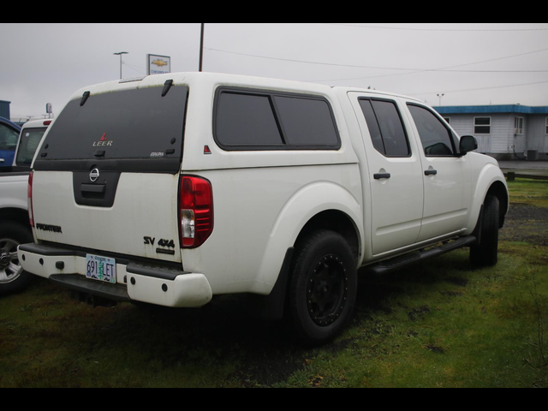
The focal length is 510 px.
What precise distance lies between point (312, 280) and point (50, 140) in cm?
240

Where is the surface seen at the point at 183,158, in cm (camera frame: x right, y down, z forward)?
(-56, -29, 316)

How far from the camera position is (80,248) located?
3.86m

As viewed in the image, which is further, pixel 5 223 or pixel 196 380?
pixel 5 223

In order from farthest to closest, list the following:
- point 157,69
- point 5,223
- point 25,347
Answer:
point 157,69 → point 5,223 → point 25,347

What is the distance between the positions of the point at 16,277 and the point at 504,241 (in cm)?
689

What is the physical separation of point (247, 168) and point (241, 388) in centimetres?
145

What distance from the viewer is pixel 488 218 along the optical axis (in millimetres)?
6242

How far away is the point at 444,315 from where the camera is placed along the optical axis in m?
4.77

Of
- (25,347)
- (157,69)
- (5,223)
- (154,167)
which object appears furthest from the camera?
(157,69)

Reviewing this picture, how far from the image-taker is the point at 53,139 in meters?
4.16

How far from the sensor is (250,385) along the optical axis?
11.2 ft

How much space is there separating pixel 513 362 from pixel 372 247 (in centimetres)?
145

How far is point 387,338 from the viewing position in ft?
13.9

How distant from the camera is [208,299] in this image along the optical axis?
3.23 metres

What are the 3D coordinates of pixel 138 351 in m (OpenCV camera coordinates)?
(-1.05, 1.13, 3.99)

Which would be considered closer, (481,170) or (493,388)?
(493,388)

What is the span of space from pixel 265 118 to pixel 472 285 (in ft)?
11.1

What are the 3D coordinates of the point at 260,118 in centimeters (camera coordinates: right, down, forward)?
(-10, -62, 369)

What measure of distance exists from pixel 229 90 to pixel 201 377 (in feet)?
6.48

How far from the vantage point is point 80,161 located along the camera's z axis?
3783 mm

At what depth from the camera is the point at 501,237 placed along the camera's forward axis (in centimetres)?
840

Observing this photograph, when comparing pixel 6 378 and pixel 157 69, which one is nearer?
pixel 6 378
